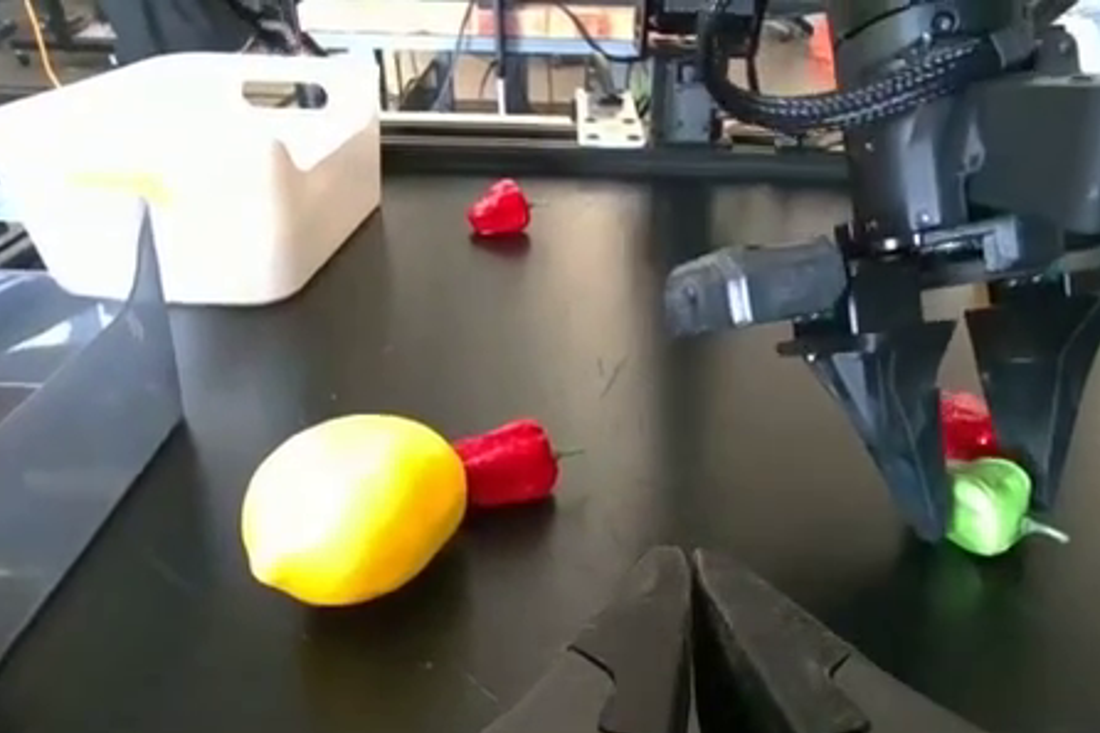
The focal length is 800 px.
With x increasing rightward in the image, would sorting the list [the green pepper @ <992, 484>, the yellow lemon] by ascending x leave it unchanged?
no
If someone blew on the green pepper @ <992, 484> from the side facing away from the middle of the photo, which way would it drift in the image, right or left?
left
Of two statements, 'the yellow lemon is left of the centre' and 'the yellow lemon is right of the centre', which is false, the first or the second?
the second
